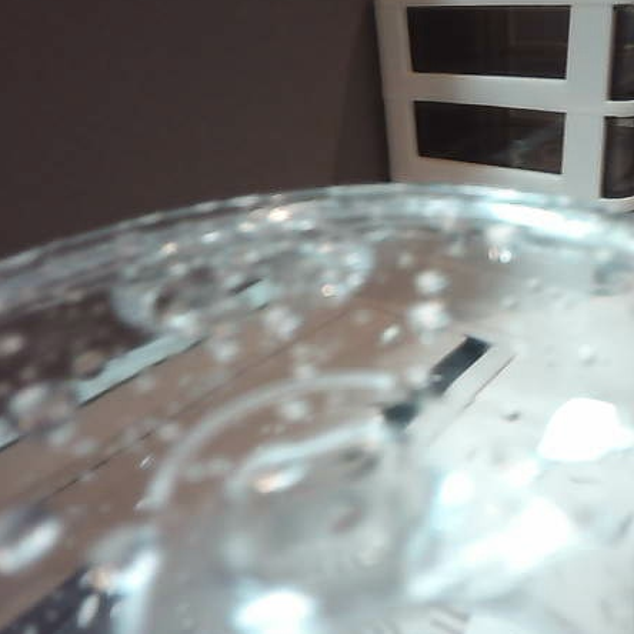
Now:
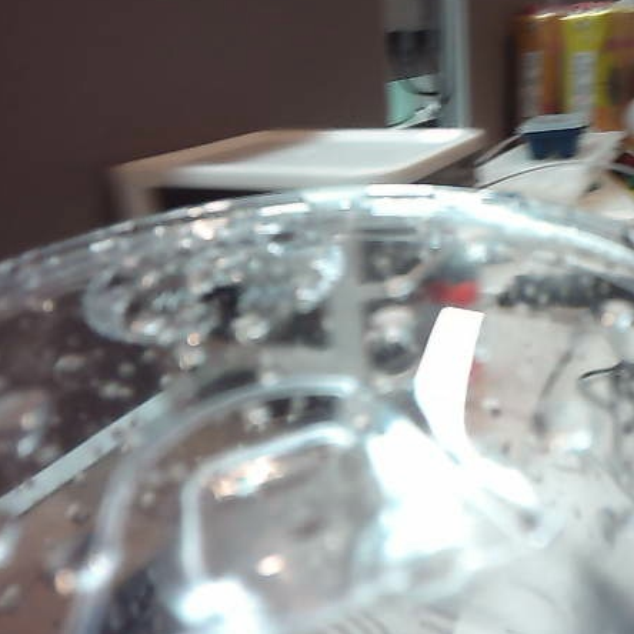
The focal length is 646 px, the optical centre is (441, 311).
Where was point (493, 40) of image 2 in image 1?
out of view
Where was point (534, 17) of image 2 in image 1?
out of view
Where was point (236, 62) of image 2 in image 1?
out of view
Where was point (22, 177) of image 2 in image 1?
out of view
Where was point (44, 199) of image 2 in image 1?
[328, 9]
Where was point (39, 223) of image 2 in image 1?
[323, 31]
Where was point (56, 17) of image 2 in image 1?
out of view
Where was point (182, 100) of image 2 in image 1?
out of view
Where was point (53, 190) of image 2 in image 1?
[335, 2]
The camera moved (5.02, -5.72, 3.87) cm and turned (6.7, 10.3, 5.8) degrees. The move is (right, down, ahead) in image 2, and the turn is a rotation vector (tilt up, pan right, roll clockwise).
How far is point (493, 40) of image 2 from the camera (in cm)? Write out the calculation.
In image 1: out of view, so can't triangulate
Depth by eye ≈ 83.0 cm
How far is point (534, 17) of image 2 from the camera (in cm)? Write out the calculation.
In image 1: out of view, so can't triangulate
Depth by eye ≈ 84.0 cm
